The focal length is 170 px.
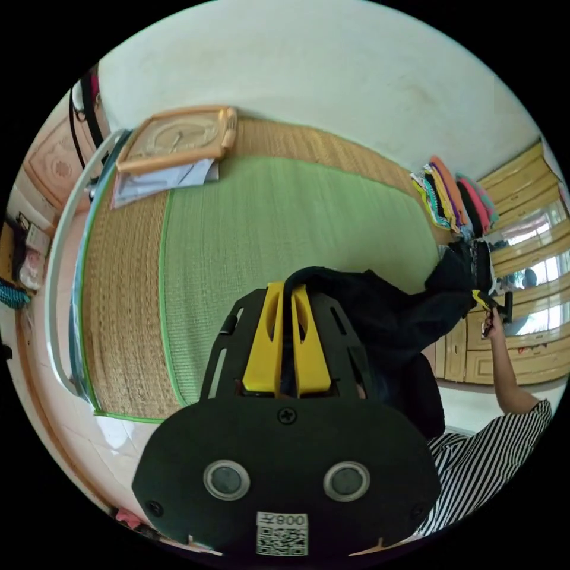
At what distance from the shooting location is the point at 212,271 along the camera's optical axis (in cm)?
34.7

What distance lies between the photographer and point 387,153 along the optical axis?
688 mm

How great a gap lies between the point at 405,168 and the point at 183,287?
1412 millimetres

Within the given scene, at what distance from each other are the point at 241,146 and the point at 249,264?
16.96 inches

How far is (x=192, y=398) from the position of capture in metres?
0.277

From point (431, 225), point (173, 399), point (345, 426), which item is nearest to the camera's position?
point (345, 426)

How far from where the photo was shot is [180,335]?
0.300 metres

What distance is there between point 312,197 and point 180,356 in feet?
1.799

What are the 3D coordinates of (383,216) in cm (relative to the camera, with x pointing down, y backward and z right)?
(-29.3, -56.2, 38.3)

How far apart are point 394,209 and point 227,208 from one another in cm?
68.5

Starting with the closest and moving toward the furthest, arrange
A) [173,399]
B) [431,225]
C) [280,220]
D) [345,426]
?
[345,426] < [173,399] < [280,220] < [431,225]

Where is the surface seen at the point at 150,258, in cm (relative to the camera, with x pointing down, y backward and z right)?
(-7.3, -30.7, -31.9)

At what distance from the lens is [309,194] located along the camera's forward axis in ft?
1.531

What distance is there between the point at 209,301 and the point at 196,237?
0.511ft

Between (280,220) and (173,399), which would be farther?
(280,220)

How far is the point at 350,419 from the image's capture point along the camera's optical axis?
45mm

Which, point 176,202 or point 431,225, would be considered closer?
point 176,202

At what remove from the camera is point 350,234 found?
48.2cm

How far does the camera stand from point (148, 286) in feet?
0.973

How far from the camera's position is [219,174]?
15.32 inches

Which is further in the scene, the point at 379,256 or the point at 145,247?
the point at 379,256

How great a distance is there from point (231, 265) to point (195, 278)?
8.7 cm

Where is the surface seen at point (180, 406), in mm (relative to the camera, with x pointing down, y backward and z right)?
(252, -263, -233)
